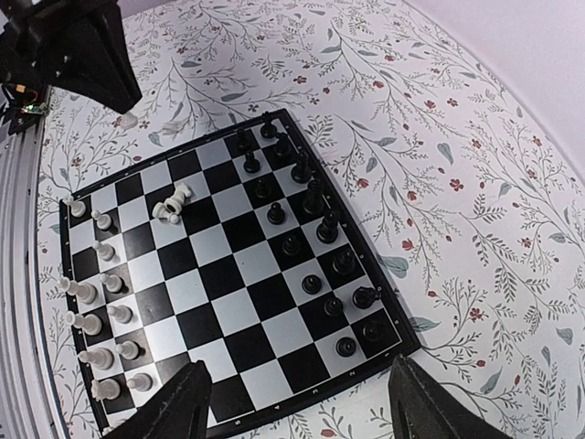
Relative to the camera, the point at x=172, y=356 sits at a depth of 9 inches.
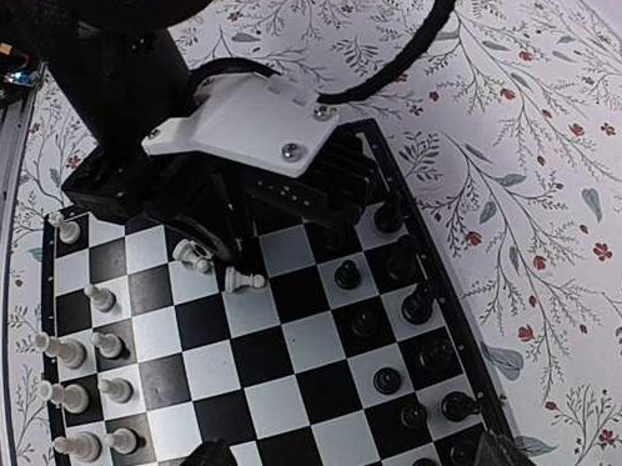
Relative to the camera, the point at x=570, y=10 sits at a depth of 17 inches.
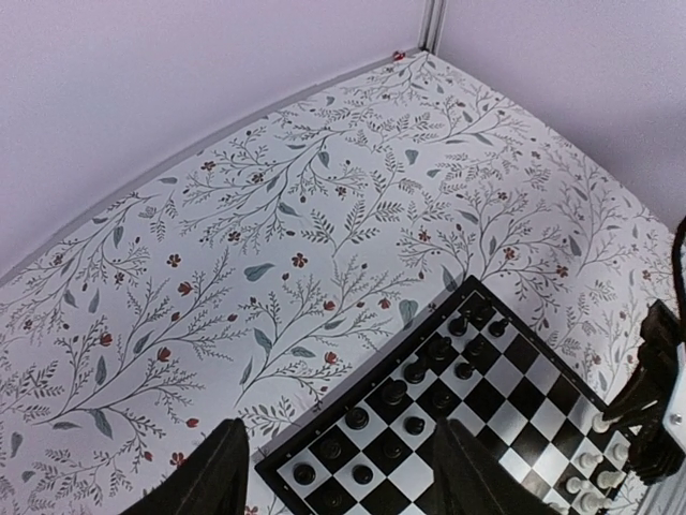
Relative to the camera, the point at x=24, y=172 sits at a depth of 13 inches.
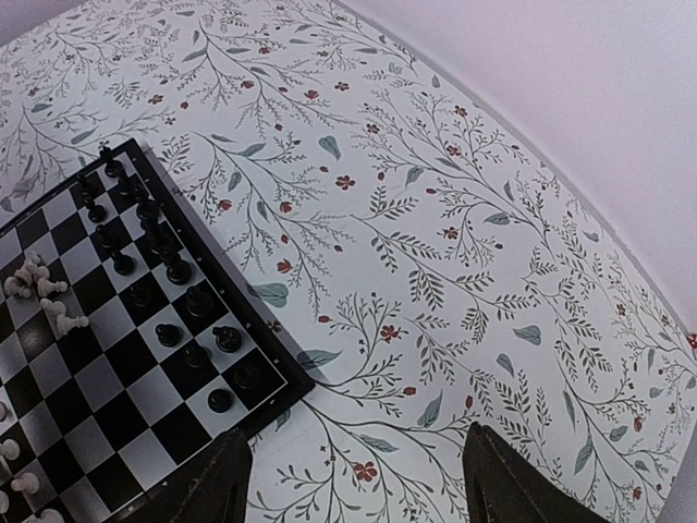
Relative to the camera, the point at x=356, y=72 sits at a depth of 16 inches.
